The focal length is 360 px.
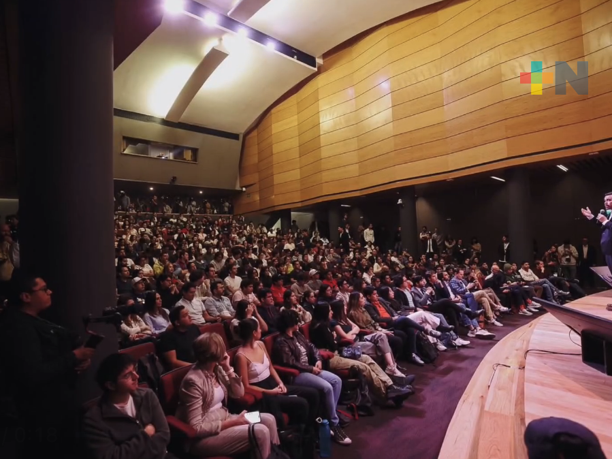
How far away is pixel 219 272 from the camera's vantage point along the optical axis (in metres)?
5.81

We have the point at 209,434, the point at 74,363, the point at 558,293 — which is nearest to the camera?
the point at 74,363

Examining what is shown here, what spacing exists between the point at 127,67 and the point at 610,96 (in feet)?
37.2

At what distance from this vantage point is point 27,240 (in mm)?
2080

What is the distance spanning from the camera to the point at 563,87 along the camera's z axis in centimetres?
708

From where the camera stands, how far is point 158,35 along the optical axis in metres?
9.49

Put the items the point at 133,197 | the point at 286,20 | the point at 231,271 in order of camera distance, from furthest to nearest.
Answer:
the point at 133,197 > the point at 286,20 > the point at 231,271

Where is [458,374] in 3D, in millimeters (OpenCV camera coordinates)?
(1512, 1442, 3704)

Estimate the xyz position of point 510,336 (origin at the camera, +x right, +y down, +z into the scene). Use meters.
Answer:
(2.05, 1.07, 3.77)

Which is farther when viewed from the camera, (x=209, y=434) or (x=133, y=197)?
(x=133, y=197)

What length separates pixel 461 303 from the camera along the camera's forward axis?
18.9ft

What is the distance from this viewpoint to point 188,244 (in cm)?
845

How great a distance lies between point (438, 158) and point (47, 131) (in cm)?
834

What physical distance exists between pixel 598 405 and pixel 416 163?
8.34 m

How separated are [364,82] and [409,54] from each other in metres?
1.52

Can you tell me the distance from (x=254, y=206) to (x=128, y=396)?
13980mm

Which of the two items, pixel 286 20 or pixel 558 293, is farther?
pixel 286 20

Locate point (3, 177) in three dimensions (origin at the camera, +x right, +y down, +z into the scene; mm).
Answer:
(-6613, -1139, 7582)

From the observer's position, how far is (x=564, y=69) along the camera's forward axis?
7081 mm

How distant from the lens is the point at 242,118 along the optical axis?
47.9 feet

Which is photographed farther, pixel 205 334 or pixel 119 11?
pixel 119 11

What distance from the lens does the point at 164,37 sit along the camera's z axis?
9662 millimetres

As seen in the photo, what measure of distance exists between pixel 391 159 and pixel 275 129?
5.90 meters
